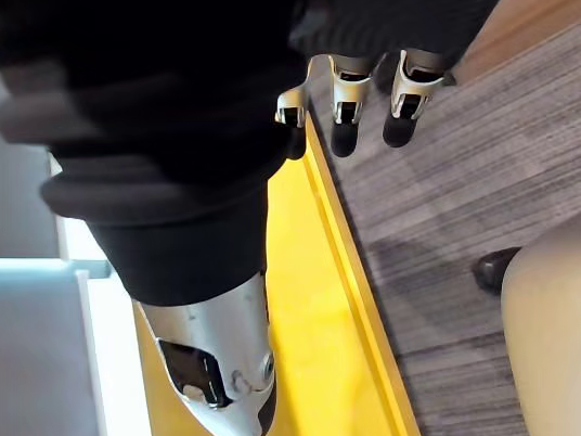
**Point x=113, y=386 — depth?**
0.843 meters from the camera.

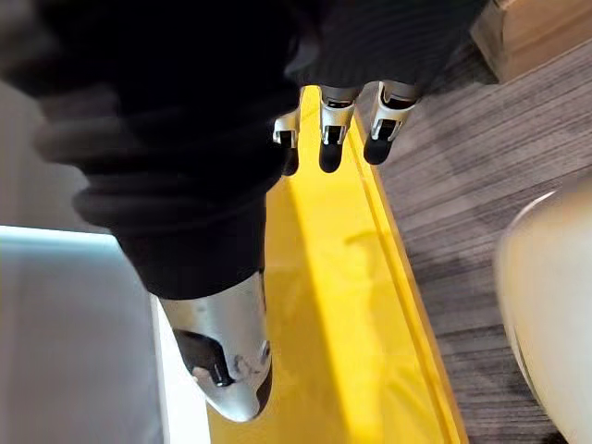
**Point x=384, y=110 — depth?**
0.142 meters from the camera.

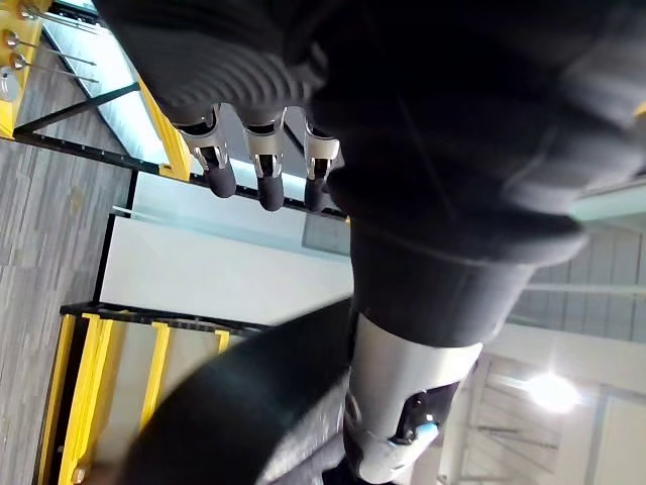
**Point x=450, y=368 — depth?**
0.076 meters from the camera.

